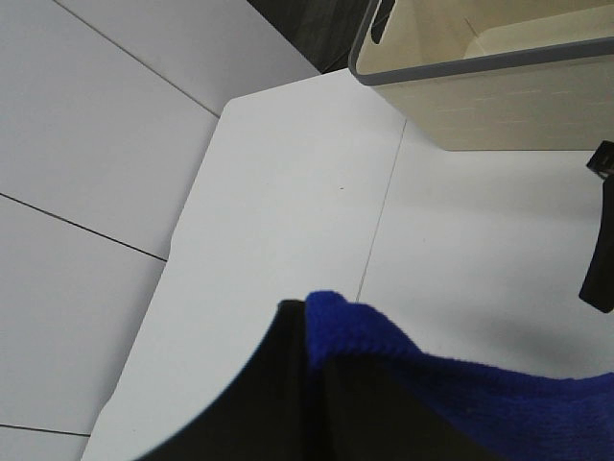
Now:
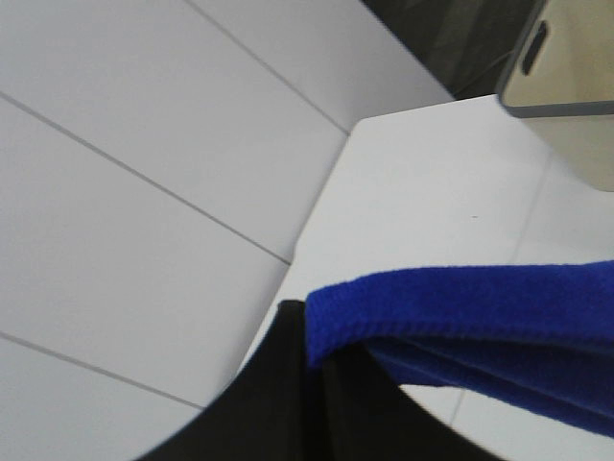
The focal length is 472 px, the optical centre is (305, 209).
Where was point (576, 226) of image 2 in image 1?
[433, 188]
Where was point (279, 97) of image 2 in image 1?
[134, 78]
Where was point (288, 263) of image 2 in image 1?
[164, 260]
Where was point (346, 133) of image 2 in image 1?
[216, 116]
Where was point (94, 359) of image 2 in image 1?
out of view
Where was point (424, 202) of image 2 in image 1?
[297, 179]
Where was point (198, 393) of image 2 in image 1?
[75, 414]
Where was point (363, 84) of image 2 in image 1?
[227, 62]
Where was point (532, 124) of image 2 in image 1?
[384, 91]
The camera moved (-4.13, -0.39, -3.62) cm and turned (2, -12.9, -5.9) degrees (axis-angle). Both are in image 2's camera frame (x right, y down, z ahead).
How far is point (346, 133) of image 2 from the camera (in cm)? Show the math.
In image 1: (216, 116)
Lens distortion: small
Corrected for the turn = (216, 116) rotated by (-2, 12.9, 5.9) degrees = (332, 131)
Disparity in x = 332 − 346 = -14 px
Pixels from centre = 332 − 305 = 27 px
Depth = (focal length × move right − pixels from centre × move ahead) / disparity = (472 × (-4.13) − 27 × (-3.62)) / (-14) = (-1949.36 − (-97.74)) / (-14) = -1851.62 / (-14) = 132.3 cm
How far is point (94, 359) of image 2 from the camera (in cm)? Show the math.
In image 1: out of view, so can't triangulate
Estimated depth ≈ 97.9 cm
